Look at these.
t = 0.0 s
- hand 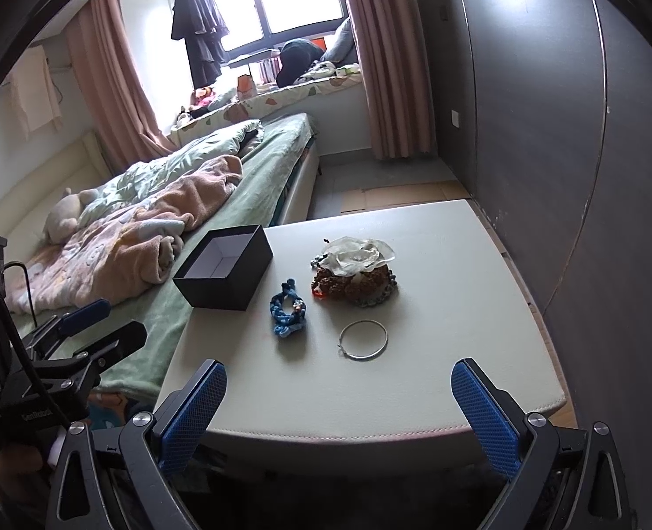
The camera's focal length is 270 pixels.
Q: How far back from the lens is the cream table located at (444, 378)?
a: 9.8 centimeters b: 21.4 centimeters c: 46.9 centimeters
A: b
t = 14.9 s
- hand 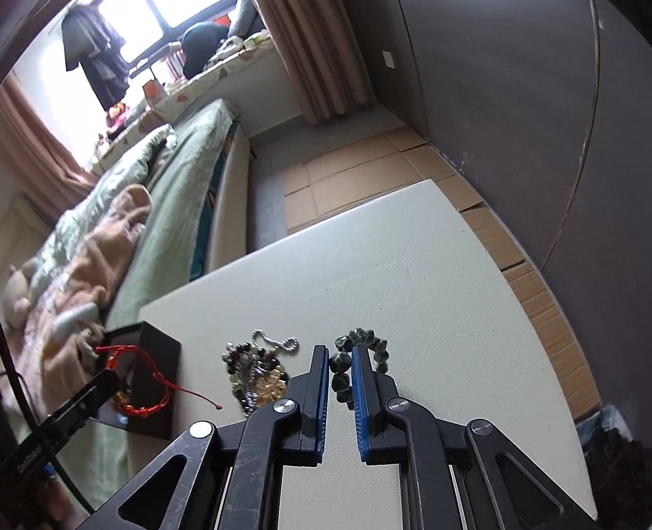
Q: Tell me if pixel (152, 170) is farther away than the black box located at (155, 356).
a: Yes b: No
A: a
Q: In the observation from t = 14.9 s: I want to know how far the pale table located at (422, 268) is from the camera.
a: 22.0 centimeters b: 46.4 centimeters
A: a
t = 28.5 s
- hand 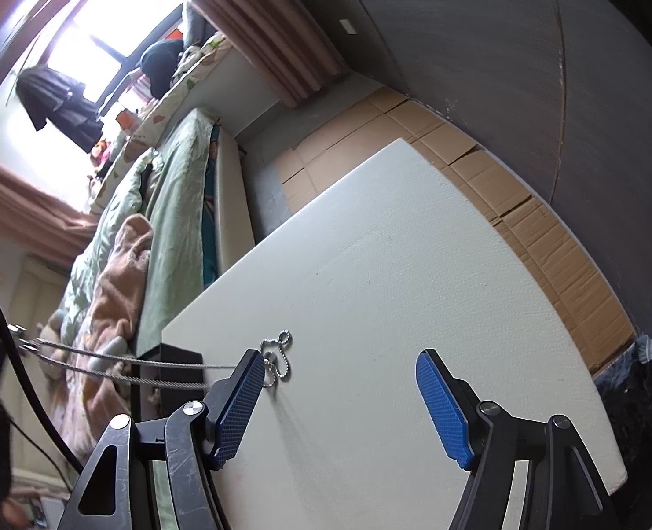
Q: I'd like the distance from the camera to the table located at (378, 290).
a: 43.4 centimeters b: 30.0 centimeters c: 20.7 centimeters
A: c
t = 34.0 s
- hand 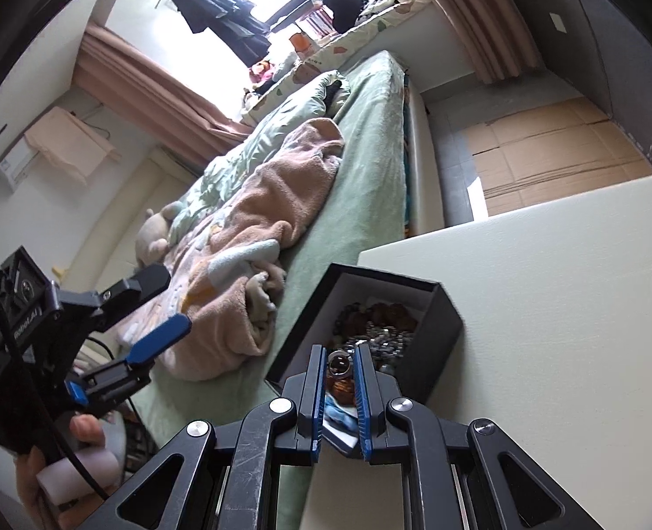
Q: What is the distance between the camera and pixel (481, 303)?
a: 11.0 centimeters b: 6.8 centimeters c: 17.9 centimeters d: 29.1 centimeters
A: c
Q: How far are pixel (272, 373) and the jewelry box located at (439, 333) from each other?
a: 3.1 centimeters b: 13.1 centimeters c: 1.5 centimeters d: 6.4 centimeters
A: b
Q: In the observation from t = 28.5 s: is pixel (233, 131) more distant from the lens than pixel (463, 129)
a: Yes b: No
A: a
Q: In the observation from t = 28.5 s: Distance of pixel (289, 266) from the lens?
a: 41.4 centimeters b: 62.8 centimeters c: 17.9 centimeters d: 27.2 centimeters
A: d
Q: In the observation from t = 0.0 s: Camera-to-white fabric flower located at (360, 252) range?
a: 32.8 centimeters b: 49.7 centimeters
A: a
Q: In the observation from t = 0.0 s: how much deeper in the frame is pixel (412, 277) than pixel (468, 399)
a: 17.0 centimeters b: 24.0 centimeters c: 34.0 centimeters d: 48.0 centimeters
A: b
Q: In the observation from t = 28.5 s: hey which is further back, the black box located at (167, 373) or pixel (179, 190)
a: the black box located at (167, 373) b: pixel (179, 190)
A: b
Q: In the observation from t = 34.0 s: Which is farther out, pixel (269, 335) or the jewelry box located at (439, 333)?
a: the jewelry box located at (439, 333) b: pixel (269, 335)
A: b
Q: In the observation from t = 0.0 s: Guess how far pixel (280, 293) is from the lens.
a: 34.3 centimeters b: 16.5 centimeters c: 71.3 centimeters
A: a
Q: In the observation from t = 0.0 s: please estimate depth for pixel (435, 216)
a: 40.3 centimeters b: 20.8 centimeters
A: a
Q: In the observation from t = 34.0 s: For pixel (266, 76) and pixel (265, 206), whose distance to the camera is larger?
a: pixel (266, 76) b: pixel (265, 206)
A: a
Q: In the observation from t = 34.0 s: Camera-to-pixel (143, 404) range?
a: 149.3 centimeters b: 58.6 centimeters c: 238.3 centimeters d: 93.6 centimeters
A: b
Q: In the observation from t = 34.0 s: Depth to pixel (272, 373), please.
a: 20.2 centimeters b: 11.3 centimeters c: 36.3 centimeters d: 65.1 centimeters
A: a
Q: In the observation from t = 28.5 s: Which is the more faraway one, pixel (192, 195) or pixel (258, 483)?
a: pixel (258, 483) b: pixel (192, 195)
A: b
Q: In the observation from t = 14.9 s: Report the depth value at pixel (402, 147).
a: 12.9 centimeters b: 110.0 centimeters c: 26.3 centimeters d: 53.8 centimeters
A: b
